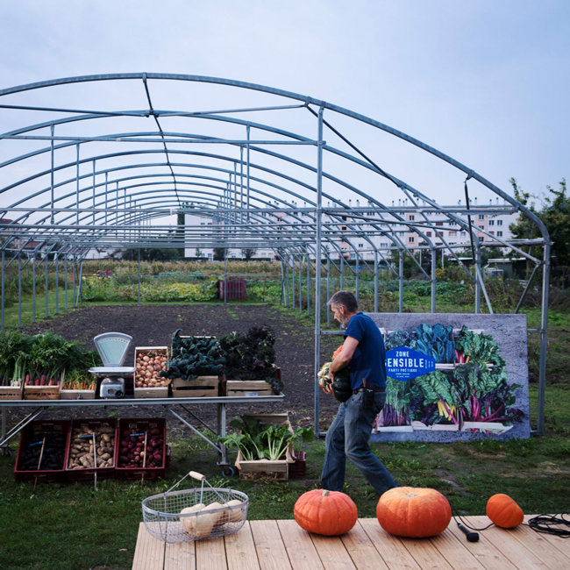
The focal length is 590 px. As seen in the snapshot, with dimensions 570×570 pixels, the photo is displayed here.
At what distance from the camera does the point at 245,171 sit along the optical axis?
1377 centimetres

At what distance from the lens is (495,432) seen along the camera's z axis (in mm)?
7230

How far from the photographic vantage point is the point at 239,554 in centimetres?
254

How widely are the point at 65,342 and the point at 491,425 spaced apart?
16.7 feet

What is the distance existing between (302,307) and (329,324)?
562 centimetres

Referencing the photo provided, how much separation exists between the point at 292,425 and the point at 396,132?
13.1ft

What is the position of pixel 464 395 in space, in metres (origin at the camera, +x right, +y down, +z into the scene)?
(2.18, 1.34, 7.22)

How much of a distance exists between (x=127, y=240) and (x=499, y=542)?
20.3 m

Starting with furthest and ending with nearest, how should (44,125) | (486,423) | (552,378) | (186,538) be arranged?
1. (552,378)
2. (44,125)
3. (486,423)
4. (186,538)

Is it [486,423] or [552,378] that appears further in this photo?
[552,378]

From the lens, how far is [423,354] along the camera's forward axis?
286 inches

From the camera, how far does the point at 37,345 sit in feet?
20.5

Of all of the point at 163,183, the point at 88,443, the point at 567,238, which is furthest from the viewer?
the point at 567,238

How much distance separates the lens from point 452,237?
238 ft

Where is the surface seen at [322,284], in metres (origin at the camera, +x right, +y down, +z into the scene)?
(1.64, -0.02, 26.20)

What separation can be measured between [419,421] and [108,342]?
12.4 feet

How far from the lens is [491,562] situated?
2.44 metres

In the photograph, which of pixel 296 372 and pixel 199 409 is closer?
pixel 199 409

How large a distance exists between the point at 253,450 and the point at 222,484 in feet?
1.80

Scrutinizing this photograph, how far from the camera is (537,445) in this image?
7.18 metres

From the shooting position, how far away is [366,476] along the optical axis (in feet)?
15.7

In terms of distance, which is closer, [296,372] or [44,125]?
[44,125]

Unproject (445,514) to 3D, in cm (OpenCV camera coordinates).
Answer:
(74, 106, 275)
